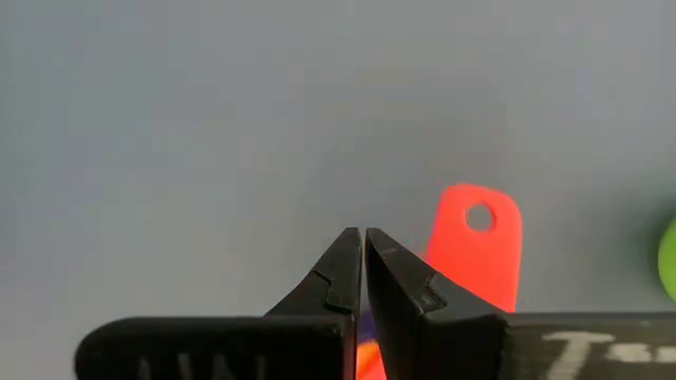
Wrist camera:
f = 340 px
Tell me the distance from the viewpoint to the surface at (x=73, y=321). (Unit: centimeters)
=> about 20.2 centimeters
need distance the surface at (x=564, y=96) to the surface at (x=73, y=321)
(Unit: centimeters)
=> about 29.1 centimeters
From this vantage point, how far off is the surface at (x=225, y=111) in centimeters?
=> about 17.7 centimeters
